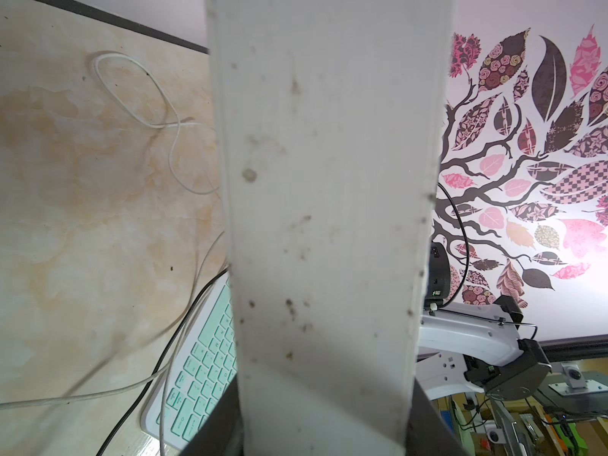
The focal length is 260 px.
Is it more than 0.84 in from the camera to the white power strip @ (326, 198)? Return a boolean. true
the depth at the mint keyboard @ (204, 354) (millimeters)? 347 mm
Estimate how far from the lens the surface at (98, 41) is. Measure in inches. 13 in
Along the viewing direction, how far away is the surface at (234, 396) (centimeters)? 8 cm
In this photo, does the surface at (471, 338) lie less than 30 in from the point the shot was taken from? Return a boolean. true
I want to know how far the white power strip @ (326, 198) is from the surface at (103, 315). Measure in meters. 0.30 m
